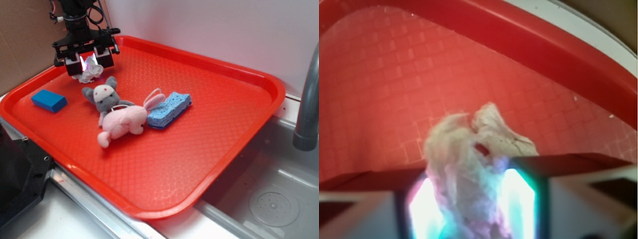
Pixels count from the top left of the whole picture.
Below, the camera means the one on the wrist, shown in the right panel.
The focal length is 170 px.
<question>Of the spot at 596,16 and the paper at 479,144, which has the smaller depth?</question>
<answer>The paper at 479,144</answer>
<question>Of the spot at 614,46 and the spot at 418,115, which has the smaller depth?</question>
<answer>The spot at 418,115</answer>
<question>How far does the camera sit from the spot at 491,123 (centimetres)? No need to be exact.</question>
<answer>8 centimeters</answer>
